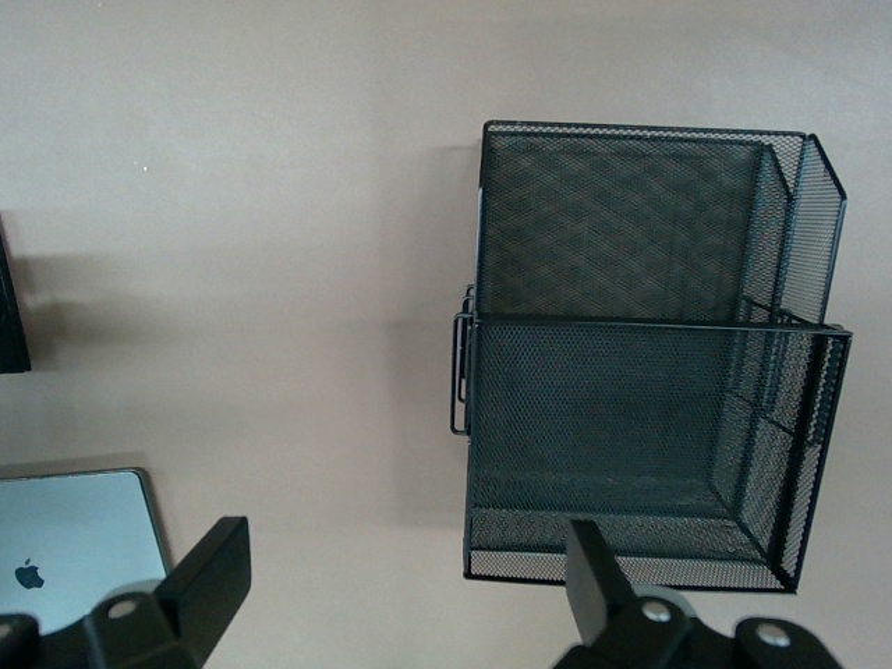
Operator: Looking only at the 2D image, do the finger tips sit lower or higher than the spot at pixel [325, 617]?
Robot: higher
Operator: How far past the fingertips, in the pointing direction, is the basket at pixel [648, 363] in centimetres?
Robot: 34.2
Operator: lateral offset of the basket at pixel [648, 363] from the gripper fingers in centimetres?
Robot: right by 20.1
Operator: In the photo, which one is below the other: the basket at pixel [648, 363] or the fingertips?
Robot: the fingertips
